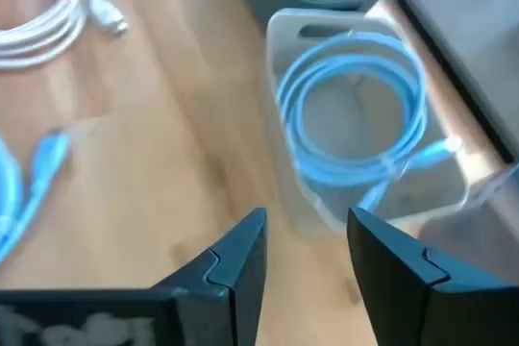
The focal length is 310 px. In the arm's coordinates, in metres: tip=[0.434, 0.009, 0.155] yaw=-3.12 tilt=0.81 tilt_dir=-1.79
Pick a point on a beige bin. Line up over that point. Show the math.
Beige bin: at (354, 120)
Spot straight below the gripper: (249, 275)
Offset right in the picture ≈ 0.109 m
Offset up in the picture ≈ 0.168 m
Picture right, in the arm's axes = (cos(yaw), sin(yaw)) = (cos(-3.12), sin(-3.12)) = (-1.000, -0.022)
Picture up, in the arm's axes = (-sin(yaw), cos(yaw)) = (0.022, -1.000)
Move = offset right * picture right + offset up * picture up = 0.109 * (-1.000, -0.022) + 0.168 * (0.022, -1.000) = (-0.105, -0.170) m
Target = tip + move = (0.434, 0.009) + (-0.105, -0.170) = (0.329, -0.161) m
Length of the move = sqrt((-0.105)^2 + (-0.170)^2) = 0.200 m
Lined up before the move (within 0.02 m)? 0.200 >= 0.02, so no
